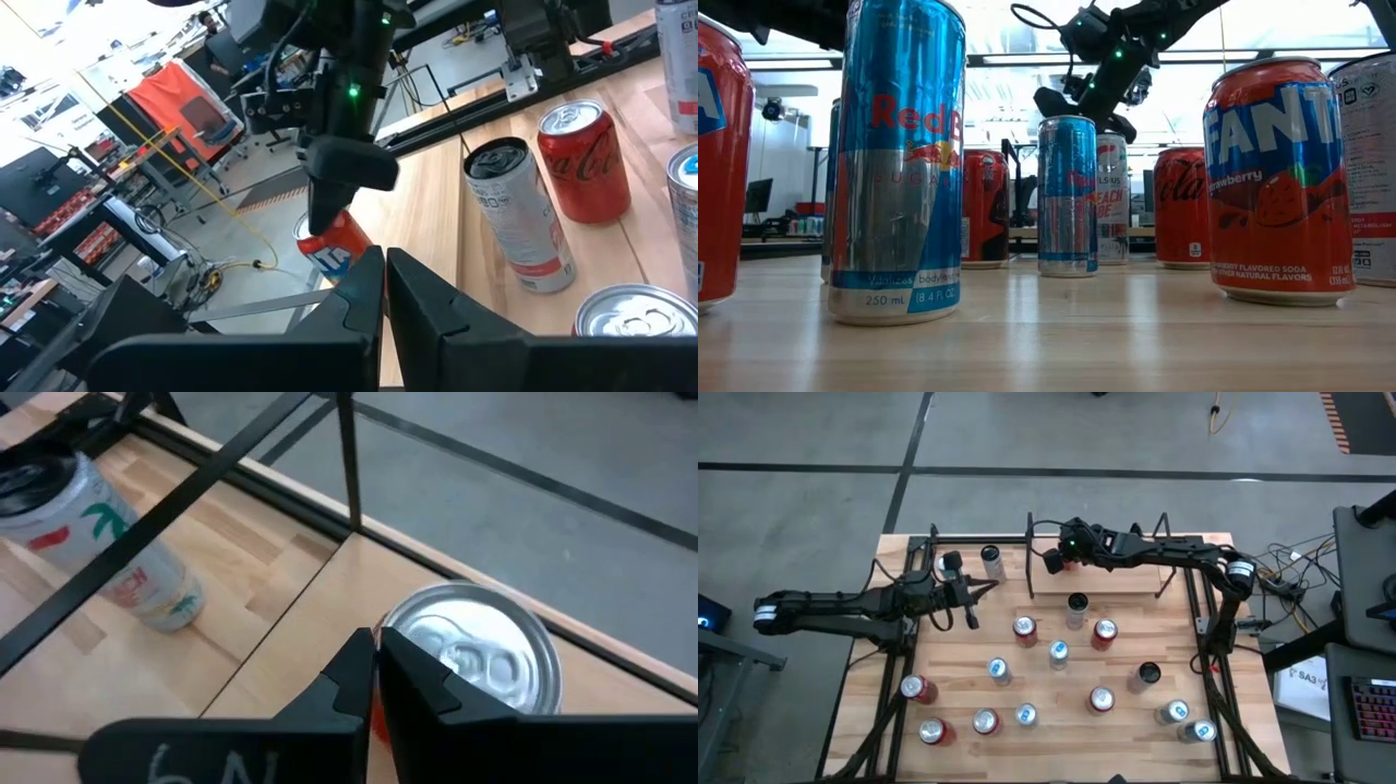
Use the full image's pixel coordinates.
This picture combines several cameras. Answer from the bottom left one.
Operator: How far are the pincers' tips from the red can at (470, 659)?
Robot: 3.1 centimeters from the fingertips.
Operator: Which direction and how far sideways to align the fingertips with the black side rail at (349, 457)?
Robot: About 1.1 centimeters left, I think.
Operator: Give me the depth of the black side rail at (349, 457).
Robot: Roughly 21.7 centimeters from the viewpoint.
